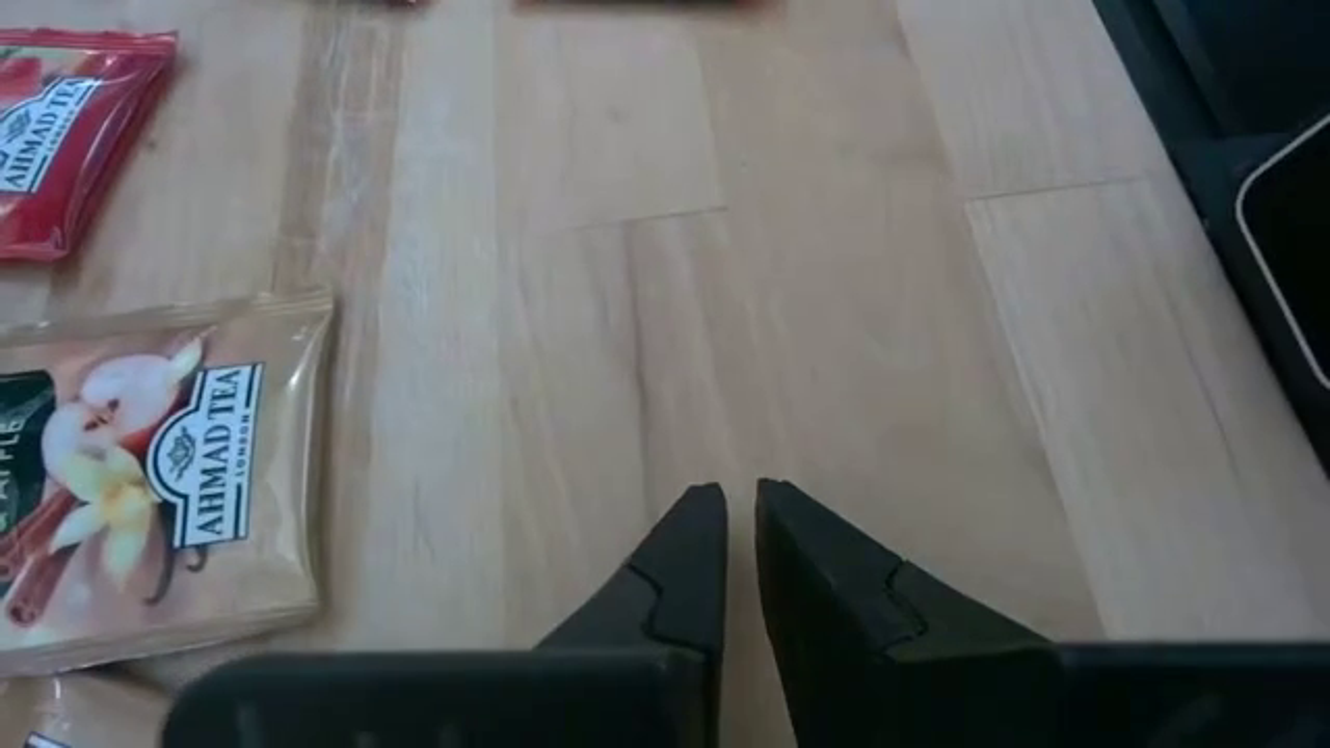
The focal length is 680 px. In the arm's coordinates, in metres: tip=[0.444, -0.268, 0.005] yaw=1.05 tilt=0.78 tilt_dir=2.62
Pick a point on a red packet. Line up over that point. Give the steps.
Red packet: at (80, 79)
Where the gripper would land: (730, 504)
Error right in the image ≈ -0.146 m
Error up in the image ≈ 0.098 m
Image right, in the arm's axes = (cos(yaw), sin(yaw)) = (cos(1.05), sin(1.05)) = (0.498, 0.867)
Image up, in the arm's axes = (-sin(yaw), cos(yaw)) = (-0.867, 0.498)
Move = error right × image right + error up × image up = -0.146 × (0.498, 0.867) + 0.098 × (-0.867, 0.498) = (-0.158, -0.078) m
Goal = tip + move = (0.444, -0.268) + (-0.158, -0.078) = (0.286, -0.346) m
Length of the move = √((-0.158)² + (-0.078)²) = 0.176 m
Lined up before moving (within 0.02 m)? 0.176 ≥ 0.02, so no
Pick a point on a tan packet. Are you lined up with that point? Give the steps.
Tan packet: at (158, 397)
Where the gripper would land: (730, 504)
Error right in the image ≈ -0.104 m
Error up in the image ≈ 0.020 m
Image right, in the arm's axes = (cos(yaw), sin(yaw)) = (cos(1.05), sin(1.05)) = (0.498, 0.867)
Image up, in the arm's axes = (-sin(yaw), cos(yaw)) = (-0.867, 0.498)
Move = error right × image right + error up × image up = -0.104 × (0.498, 0.867) + 0.020 × (-0.867, 0.498) = (-0.069, -0.080) m
Goal = tip + move = (0.444, -0.268) + (-0.069, -0.080) = (0.375, -0.348) m
Length of the move = √((-0.069)² + (-0.080)²) = 0.106 m
Lined up (within 0.02 m)? 0.106 ≥ 0.02, so no
